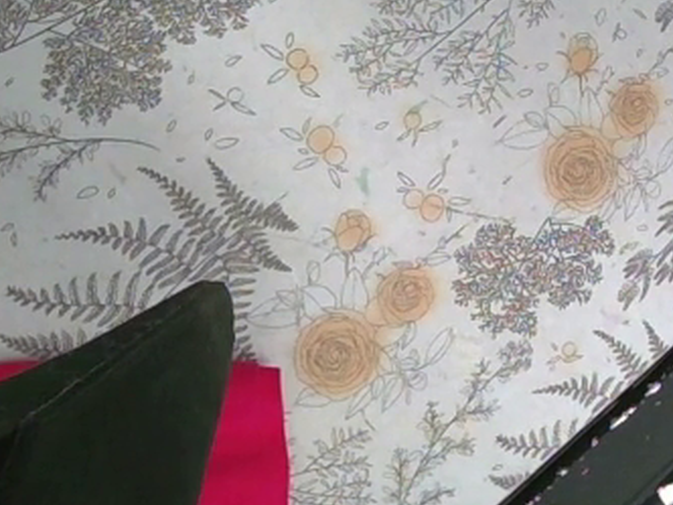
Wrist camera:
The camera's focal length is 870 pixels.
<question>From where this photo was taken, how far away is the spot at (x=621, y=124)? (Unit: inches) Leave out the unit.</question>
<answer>16.4</answer>
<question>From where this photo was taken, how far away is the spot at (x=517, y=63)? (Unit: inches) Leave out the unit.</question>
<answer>15.9</answer>
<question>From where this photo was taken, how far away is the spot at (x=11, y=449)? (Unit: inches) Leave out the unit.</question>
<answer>3.4</answer>
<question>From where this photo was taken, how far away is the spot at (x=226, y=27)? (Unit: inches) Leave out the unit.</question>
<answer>15.0</answer>
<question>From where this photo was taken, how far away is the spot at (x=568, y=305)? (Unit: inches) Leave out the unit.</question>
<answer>16.8</answer>
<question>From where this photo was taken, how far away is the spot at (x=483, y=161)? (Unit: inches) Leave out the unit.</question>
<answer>16.1</answer>
